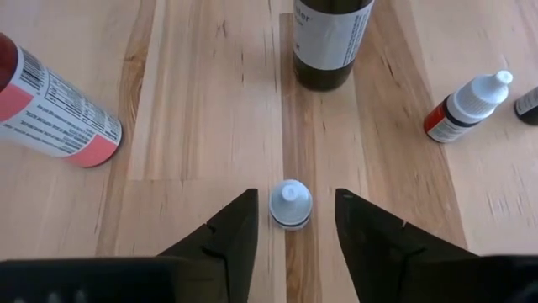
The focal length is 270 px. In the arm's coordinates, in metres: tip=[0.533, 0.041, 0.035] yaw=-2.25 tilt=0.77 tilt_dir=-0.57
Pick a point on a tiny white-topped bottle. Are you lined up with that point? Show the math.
Tiny white-topped bottle: pixel (289, 204)
Spot straight below the gripper: (299, 198)
Offset right in the image ≈ -0.004 m
Offset up in the image ≈ -0.005 m
Image right, in the arm's axes = (cos(yaw), sin(yaw)) = (cos(-2.25), sin(-2.25)) = (-0.628, -0.778)
Image up, in the arm's axes = (-sin(yaw), cos(yaw)) = (0.778, -0.628)
Move = offset right * image right + offset up * image up = -0.004 * (-0.628, -0.778) + (-0.005) * (0.778, -0.628) = (-0.001, 0.006) m
New position = tip + move = (0.533, 0.041) + (-0.001, 0.006) = (0.532, 0.047) m
Distance to move = sqrt((-0.001)^2 + 0.006^2) = 0.006 m
Lined up (within 0.02 m)? 0.006 < 0.02, so yes
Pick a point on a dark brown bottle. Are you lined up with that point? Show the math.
Dark brown bottle: pixel (330, 42)
Spot straight below the gripper: (299, 198)
Offset right in the image ≈ 0.016 m
Offset up in the image ≈ 0.068 m
Image right, in the arm's axes = (cos(yaw), sin(yaw)) = (cos(-2.25), sin(-2.25)) = (-0.628, -0.778)
Image up, in the arm's axes = (-sin(yaw), cos(yaw)) = (0.778, -0.628)
Move = offset right * image right + offset up * image up = 0.016 * (-0.628, -0.778) + 0.068 * (0.778, -0.628) = (0.043, -0.055) m
New position = tip + move = (0.533, 0.041) + (0.043, -0.055) = (0.576, -0.014) m
Distance to move = sqrt(0.043^2 + (-0.055)^2) = 0.070 m
Lined up (within 0.02 m)? 0.070 >= 0.02, so no
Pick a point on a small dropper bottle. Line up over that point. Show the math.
Small dropper bottle: pixel (466, 106)
Spot straight below the gripper: (299, 198)
Offset right in the image ≈ 0.074 m
Offset up in the image ≈ 0.039 m
Image right, in the arm's axes = (cos(yaw), sin(yaw)) = (cos(-2.25), sin(-2.25)) = (-0.628, -0.778)
Image up, in the arm's axes = (-sin(yaw), cos(yaw)) = (0.778, -0.628)
Move = offset right * image right + offset up * image up = 0.074 * (-0.628, -0.778) + 0.039 * (0.778, -0.628) = (-0.016, -0.082) m
New position = tip + move = (0.533, 0.041) + (-0.016, -0.082) = (0.517, -0.041) m
Distance to move = sqrt((-0.016)^2 + (-0.082)^2) = 0.084 m
Lined up to begin with (within 0.02 m)? 0.084 >= 0.02, so no
